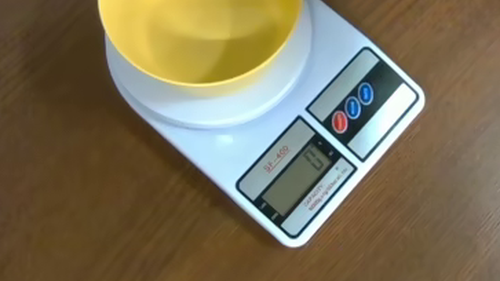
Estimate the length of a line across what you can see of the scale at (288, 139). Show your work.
True span ≈ 15.0 cm
Opposite edges: (190, 159), (328, 7)
Apparent span = √((328 − 190)² + (159 − 7)²) = 205 px
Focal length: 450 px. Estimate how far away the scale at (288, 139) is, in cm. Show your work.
Depth = focal length × true span / apparent span = 450 × 15.0 / 205 = 32.9 cm
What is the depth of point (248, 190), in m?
0.30
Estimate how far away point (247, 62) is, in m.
0.30
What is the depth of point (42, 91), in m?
0.33
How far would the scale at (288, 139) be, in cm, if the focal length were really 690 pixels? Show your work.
Depth = focal length × true span / apparent span = 690 × 15.0 / 205 = 50.5 cm
